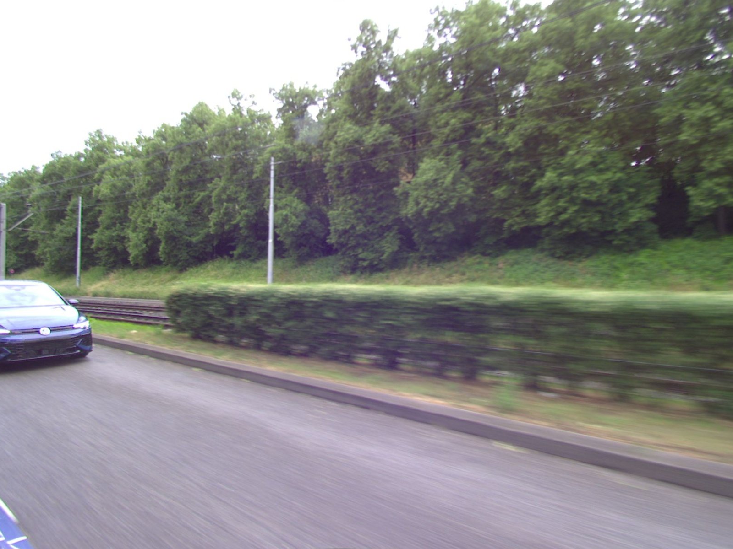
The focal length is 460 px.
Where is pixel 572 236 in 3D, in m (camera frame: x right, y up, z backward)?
(11.43, 2.07, -26.11)

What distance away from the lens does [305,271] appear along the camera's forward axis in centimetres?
3471

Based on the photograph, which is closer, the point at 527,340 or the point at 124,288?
the point at 527,340

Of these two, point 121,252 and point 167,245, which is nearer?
point 167,245

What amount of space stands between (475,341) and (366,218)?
26792 mm

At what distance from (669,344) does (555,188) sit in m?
23.4

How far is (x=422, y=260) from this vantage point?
1207 inches

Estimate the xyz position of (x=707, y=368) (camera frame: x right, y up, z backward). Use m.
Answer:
(3.41, -0.92, -4.78)

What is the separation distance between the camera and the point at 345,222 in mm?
31755

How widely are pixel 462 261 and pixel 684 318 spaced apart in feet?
81.7

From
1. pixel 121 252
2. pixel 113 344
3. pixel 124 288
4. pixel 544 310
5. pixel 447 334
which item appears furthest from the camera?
pixel 121 252

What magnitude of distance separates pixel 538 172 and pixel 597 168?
2.98 m

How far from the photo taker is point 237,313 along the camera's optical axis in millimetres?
8970

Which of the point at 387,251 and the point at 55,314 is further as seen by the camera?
the point at 387,251

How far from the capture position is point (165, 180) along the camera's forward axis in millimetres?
48181

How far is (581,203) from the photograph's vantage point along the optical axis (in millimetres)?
24380

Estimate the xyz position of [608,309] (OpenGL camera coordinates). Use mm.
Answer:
(2568, -360, -5018)

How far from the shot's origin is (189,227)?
43921 millimetres

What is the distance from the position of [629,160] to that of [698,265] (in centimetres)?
682

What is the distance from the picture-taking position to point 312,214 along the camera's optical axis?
125 feet

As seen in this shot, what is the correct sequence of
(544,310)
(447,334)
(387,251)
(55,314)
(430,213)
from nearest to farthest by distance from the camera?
(544,310) < (447,334) < (55,314) < (430,213) < (387,251)

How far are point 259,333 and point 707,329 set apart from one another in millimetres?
6938

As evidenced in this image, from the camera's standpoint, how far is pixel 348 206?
32838 millimetres
